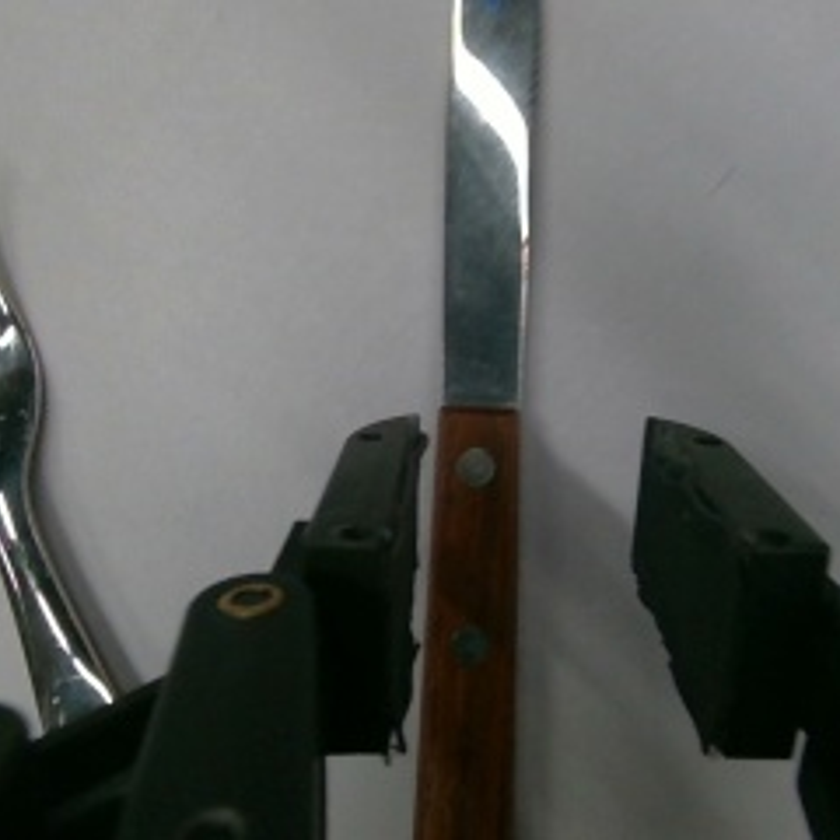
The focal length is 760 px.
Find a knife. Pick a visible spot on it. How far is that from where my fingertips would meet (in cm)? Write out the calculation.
Where the fingertips would meet: pixel (514, 464), depth ≈ 11.2 cm
Knife: pixel (467, 729), depth ≈ 12.1 cm
Forward = object depth - fingertip depth = 12.1 - 11.2 = 0.9 cm
Right of the fingertips ≈ -0.7 cm
Down from the fingertips ≈ 4.3 cm
Straight-line distance = √(forward² + right² + down²) = √(0.9² + (-0.7)² + 4.3²) = 4.4 cm
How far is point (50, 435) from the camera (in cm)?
12.9
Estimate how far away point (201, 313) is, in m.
0.130
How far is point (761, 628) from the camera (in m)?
0.071
